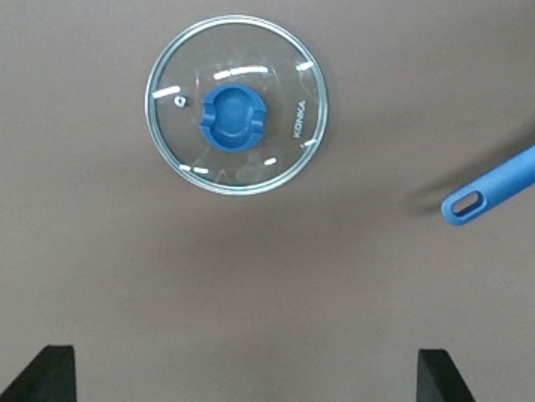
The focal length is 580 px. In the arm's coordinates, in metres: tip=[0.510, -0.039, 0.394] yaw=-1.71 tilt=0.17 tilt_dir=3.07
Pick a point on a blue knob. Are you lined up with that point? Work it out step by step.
Blue knob: at (236, 111)
Spot straight below the gripper: (269, 98)
Gap right in the picture ≈ -0.028 m
Gap up in the picture ≈ -0.002 m
Picture right, in the arm's axes = (cos(yaw), sin(yaw)) = (cos(-1.71), sin(-1.71)) = (-0.139, -0.990)
Picture up, in the arm's axes = (-sin(yaw), cos(yaw)) = (0.990, -0.139)
Move = gap right × picture right + gap up × picture up = -0.028 × (-0.139, -0.990) + (-0.002) × (0.990, -0.139) = (0.002, 0.028) m
Target = tip + move = (0.510, -0.039) + (0.002, 0.028) = (0.512, -0.011) m
Distance to move = √(0.002² + 0.028²) = 0.028 m
Lined up (within 0.02 m)? 0.028 ≥ 0.02, so no
